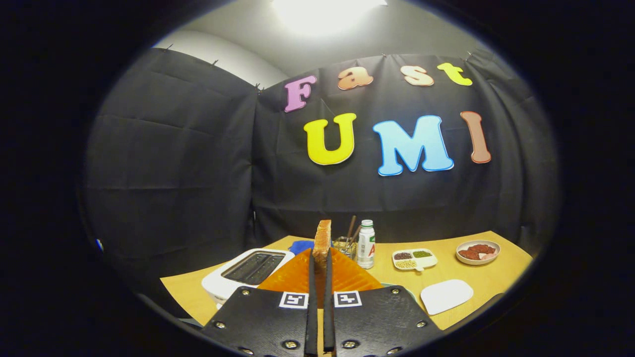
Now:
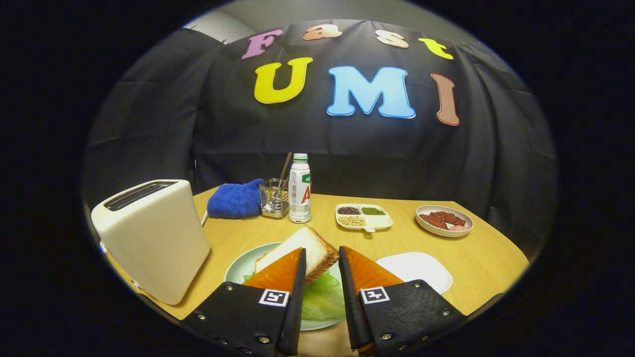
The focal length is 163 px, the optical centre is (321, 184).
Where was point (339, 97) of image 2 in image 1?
[387, 157]
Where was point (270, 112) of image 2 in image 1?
[326, 173]
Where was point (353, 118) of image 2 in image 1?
[402, 176]
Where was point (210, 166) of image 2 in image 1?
[271, 219]
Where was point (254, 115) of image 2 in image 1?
[312, 175]
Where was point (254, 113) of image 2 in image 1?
[312, 174]
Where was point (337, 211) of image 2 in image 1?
[394, 257]
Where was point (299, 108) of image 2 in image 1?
[352, 169]
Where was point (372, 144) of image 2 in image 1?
[420, 196]
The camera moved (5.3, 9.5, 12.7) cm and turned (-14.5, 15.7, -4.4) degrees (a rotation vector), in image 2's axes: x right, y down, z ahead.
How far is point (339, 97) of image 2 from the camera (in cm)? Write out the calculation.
Match in image 1: (387, 157)
Lens distortion: too large to triangulate
Estimated depth ≈ 55.8 cm
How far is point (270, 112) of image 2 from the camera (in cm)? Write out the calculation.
Match in image 1: (326, 173)
Lens distortion: too large to triangulate
Estimated depth ≈ 64.3 cm
